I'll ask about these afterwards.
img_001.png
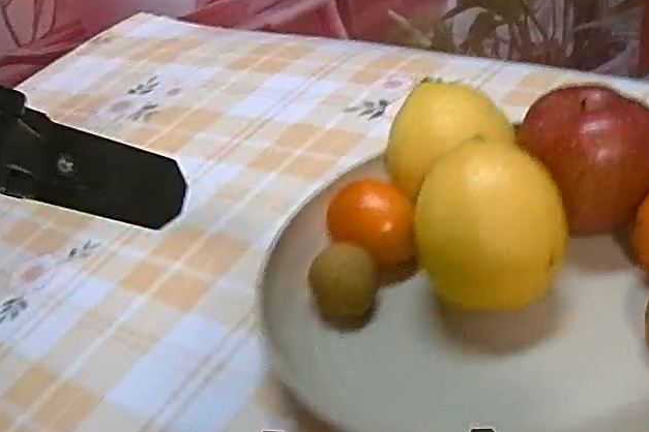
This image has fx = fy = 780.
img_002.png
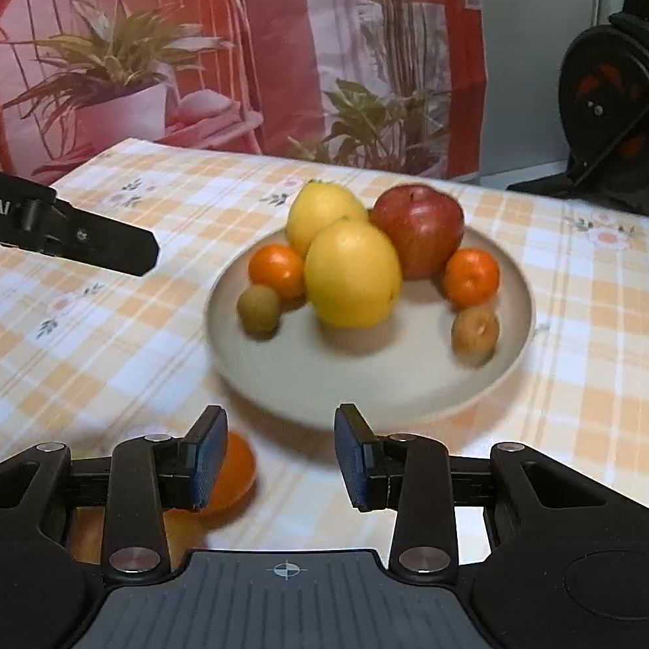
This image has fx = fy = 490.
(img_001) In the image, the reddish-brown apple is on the right.
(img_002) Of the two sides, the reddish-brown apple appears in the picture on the right.
